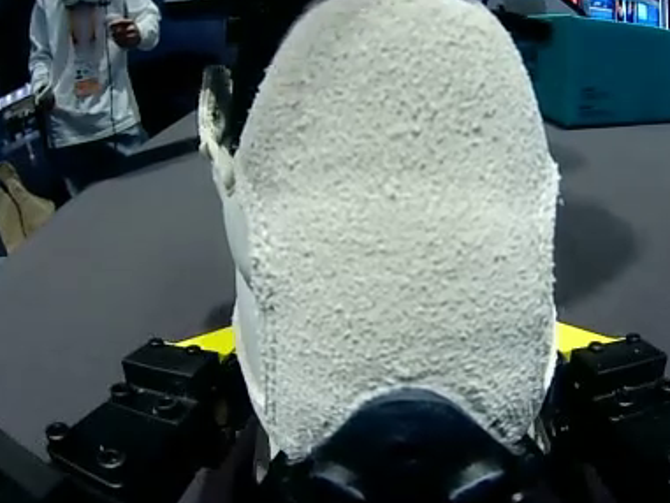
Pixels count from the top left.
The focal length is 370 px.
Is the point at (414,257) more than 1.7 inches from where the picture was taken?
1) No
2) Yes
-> 2)
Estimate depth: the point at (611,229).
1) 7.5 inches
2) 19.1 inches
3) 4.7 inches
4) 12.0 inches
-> 1)
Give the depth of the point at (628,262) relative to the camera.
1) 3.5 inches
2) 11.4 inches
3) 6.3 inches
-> 3)
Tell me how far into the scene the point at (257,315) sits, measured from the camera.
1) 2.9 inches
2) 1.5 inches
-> 1)
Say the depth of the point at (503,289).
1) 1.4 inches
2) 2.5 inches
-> 2)
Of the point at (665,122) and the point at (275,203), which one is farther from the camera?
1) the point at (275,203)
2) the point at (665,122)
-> 2)
